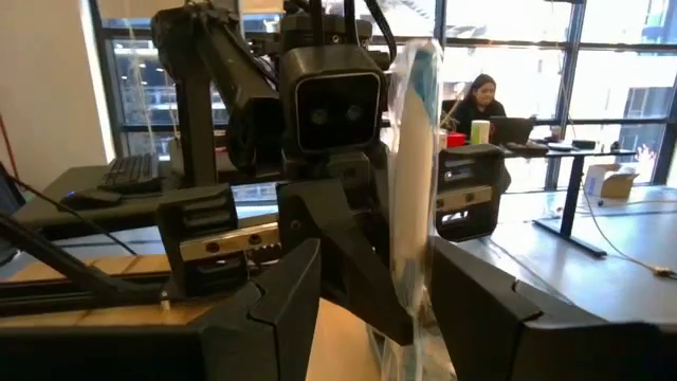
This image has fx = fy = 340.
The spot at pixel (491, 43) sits 3.43m from the camera.
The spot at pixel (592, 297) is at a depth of 2.04m.
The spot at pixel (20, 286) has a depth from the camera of 0.54m.
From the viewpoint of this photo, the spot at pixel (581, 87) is 3.68m away.
